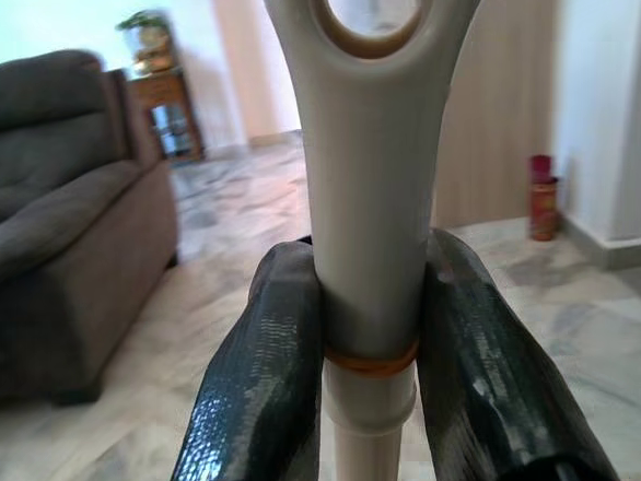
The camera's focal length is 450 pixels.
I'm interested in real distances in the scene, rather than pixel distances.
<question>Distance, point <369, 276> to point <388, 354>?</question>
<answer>around 1.9 cm</answer>
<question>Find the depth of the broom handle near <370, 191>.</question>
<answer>around 6.7 cm</answer>
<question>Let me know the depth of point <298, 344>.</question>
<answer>around 6.2 cm</answer>
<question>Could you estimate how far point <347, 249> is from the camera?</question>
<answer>around 7.3 cm</answer>
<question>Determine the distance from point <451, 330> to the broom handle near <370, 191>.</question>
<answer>around 2.4 cm</answer>
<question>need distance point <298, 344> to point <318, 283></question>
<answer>around 1.9 cm</answer>
